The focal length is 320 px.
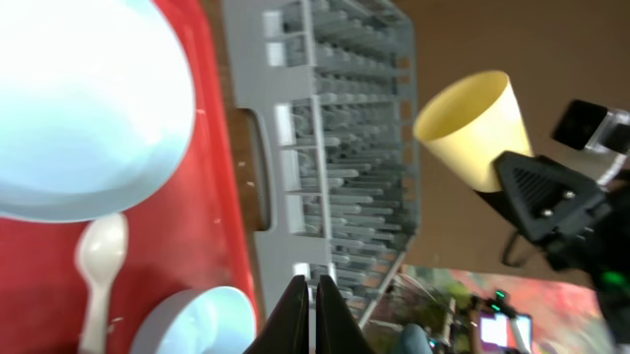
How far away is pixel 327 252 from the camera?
35.8 cm

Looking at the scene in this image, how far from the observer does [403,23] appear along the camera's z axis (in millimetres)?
595

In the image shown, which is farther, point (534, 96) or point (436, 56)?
point (436, 56)

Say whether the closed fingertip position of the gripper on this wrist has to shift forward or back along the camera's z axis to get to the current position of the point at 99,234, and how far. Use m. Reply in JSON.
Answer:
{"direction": "forward", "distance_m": 0.135}

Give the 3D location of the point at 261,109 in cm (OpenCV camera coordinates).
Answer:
(-6.0, -7.5, 35.2)

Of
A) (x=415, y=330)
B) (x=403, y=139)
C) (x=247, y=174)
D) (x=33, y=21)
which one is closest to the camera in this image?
(x=33, y=21)

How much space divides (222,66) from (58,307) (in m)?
0.260

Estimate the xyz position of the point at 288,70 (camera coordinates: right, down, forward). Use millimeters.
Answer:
(-27, -110, 327)

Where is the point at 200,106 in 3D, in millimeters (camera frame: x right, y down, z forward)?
(-116, -72, 320)

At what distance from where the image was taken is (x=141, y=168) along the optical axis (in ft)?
0.861

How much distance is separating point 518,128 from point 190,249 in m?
0.310

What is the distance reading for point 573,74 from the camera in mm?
739

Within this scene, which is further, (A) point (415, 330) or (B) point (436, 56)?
(A) point (415, 330)

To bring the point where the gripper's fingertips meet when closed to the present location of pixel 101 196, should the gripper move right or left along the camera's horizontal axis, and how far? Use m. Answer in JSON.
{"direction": "left", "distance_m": 0.157}

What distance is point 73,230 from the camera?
225mm

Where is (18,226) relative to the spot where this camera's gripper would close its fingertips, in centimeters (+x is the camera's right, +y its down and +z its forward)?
(-18.6, -0.3, 10.4)

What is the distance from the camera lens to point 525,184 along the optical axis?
255 millimetres

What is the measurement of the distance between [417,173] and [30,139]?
688mm

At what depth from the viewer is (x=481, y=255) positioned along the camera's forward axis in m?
0.903

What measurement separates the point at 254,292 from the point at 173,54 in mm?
285

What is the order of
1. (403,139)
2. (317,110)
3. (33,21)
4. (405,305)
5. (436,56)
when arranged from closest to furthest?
1. (33,21)
2. (317,110)
3. (403,139)
4. (436,56)
5. (405,305)

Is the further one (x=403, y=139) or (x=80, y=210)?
(x=403, y=139)

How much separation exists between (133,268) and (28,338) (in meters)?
0.074

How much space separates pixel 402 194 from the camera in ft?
2.465

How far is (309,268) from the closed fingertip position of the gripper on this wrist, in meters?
0.299

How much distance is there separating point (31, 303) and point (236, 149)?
0.222 m

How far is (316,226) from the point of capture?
364mm
